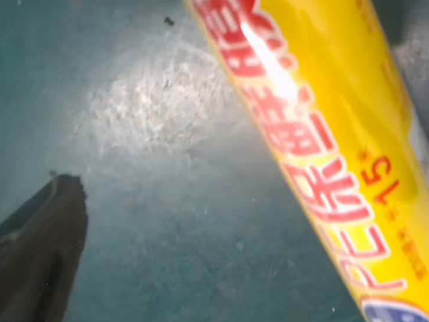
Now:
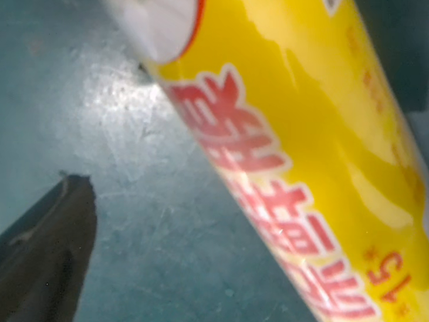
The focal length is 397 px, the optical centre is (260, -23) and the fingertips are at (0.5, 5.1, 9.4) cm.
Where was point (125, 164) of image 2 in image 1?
[149, 115]
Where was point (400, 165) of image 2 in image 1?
[388, 82]
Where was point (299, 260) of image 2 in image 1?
[303, 163]
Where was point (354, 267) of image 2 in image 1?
[350, 167]
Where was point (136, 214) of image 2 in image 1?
[157, 165]
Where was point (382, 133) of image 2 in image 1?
[372, 51]
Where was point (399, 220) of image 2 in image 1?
[388, 128]
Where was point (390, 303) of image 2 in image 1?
[382, 205]
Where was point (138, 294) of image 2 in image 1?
[156, 247]
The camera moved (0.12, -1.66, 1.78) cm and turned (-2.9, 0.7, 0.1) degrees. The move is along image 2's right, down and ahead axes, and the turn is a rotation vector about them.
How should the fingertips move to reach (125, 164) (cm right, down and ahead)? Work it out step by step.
Match in image 1: (149, 115)
Lens distortion: small
Without the rotation = (149, 115) rotated by (2.9, -0.7, -0.1) degrees = (146, 93)
Parallax in y = 93 - 164 = -71 px
Pixels from centre = 93 - (-23) = 116 px
Depth = (focal length × move down - pixels from centre × move ahead) / parallax = (397 × (-1.66) - 116 × 1.78) / (-71) = (-659.02 - 206.48) / (-71) = -865.5 / (-71) = 12.2 cm
Right of the camera ≈ -4.2 cm
Down from the camera ≈ 5.4 cm
Offset = (right, down, depth) - fingertips = (-4.2, 5.4, 12.2) - (0.5, 5.1, 9.4) = (-4.7, 0.3, 2.8) cm
If I closed now, would that point be between the fingertips? no
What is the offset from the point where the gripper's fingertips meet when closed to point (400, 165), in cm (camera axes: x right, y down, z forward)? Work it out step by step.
Match in image 1: (388, 82)
Lens distortion: small
Without the rotation = (388, 82) rotated by (2.9, -0.7, -0.1) degrees = (381, 60)
Parallax in y = 60 - 165 = -105 px
Pixels from centre = 60 - (-23) = 83 px
Depth = (focal length × move down - pixels from centre × move ahead) / parallax = (397 × (-1.66) - 83 × 1.78) / (-105) = (-659.02 - 147.74) / (-105) = -806.76 / (-105) = 7.7 cm
Right of the camera ≈ 2.7 cm
Down from the camera ≈ 3.4 cm
Offset = (right, down, depth) - fingertips = (2.7, 3.4, 7.7) - (0.5, 5.1, 9.4) = (2.2, -1.7, -1.7) cm
If I closed now, would that point be between the fingertips? no
